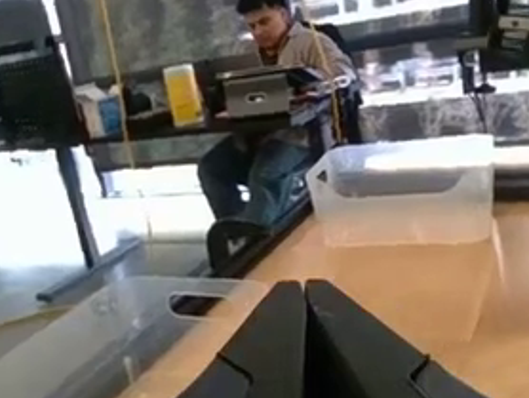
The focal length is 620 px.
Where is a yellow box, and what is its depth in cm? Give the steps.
Position in the image: (187, 92)
Opposite edges: (176, 65), (191, 126)
Size in pixels = √((191 − 176)² + (126 − 65)²) = 63 px
Physical size ≈ 24.2 cm
Depth = focal length × physical size / size in pixels = 620 × 24.2 / 63 = 238.2 cm
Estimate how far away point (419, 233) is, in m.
0.66
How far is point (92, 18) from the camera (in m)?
3.57
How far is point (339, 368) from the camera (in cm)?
7.5
